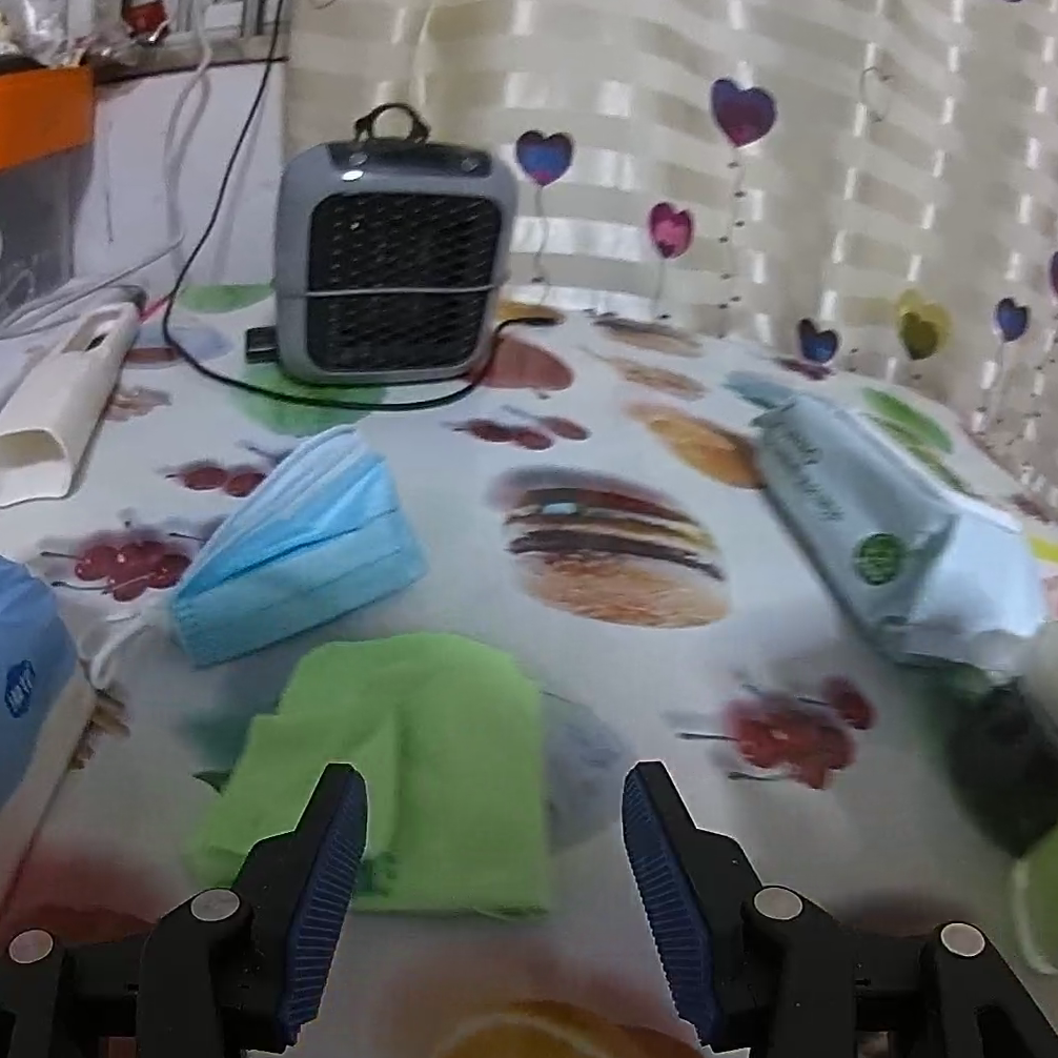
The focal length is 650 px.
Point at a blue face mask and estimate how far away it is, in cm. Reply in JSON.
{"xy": [293, 550], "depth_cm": 19.0}
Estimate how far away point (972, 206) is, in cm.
40.3
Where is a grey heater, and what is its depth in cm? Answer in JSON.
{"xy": [393, 266], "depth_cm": 27.6}
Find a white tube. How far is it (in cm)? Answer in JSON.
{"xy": [57, 413], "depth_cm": 21.7}
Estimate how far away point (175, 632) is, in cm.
19.5
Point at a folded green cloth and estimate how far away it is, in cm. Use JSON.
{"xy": [425, 766], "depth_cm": 16.4}
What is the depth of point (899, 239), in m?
0.455
